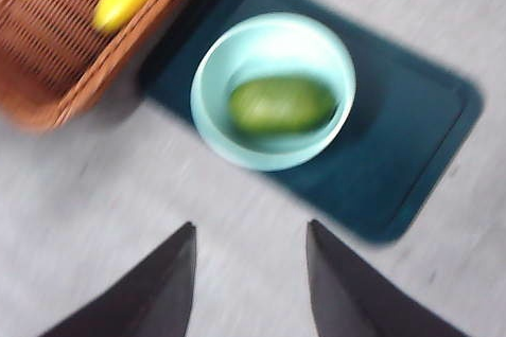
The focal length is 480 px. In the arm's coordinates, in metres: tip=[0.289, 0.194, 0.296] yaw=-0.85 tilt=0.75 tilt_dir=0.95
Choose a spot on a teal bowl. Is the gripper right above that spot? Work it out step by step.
Teal bowl: at (275, 43)
Going straight down, the gripper lands at: (318, 280)
Error right in the picture: about -0.022 m
Error up in the picture: about 0.179 m
Picture right, in the arm's axes = (cos(yaw), sin(yaw)) = (cos(-0.85), sin(-0.85)) = (0.660, -0.751)
Picture up, in the arm's axes = (-sin(yaw), cos(yaw)) = (0.751, 0.660)
Move = error right * picture right + error up * picture up = -0.022 * (0.660, -0.751) + 0.179 * (0.751, 0.660) = (0.120, 0.135) m
Target = tip + move = (0.289, 0.194) + (0.120, 0.135) = (0.409, 0.329) m
Length of the move = sqrt(0.120^2 + 0.135^2) = 0.181 m
Lined up (within 0.02 m)? 0.181 >= 0.02, so no
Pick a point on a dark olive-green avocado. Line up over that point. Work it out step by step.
Dark olive-green avocado: at (273, 105)
Going straight down, the gripper lands at: (318, 280)
Error right in the picture: about -0.024 m
Error up in the picture: about 0.122 m
Picture right, in the arm's axes = (cos(yaw), sin(yaw)) = (cos(-0.85), sin(-0.85)) = (0.660, -0.751)
Picture up, in the arm's axes = (-sin(yaw), cos(yaw)) = (0.751, 0.660)
Move = error right * picture right + error up * picture up = -0.024 * (0.660, -0.751) + 0.122 * (0.751, 0.660) = (0.076, 0.099) m
Target = tip + move = (0.289, 0.194) + (0.076, 0.099) = (0.365, 0.293) m
Length of the move = sqrt(0.076^2 + 0.099^2) = 0.125 m
Lined up to begin with (within 0.02 m)? 0.125 >= 0.02, so no
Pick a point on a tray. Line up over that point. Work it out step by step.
Tray: at (416, 110)
Going straight down, the gripper lands at: (318, 280)
Error right in the picture: about 0.086 m
Error up in the picture: about 0.133 m
Picture right, in the arm's axes = (cos(yaw), sin(yaw)) = (cos(-0.85), sin(-0.85)) = (0.660, -0.751)
Picture up, in the arm's axes = (-sin(yaw), cos(yaw)) = (0.751, 0.660)
Move = error right * picture right + error up * picture up = 0.086 * (0.660, -0.751) + 0.133 * (0.751, 0.660) = (0.157, 0.023) m
Target = tip + move = (0.289, 0.194) + (0.157, 0.023) = (0.446, 0.217) m
Length of the move = sqrt(0.157^2 + 0.023^2) = 0.159 m
Lined up to begin with (within 0.02 m)? 0.159 >= 0.02, so no
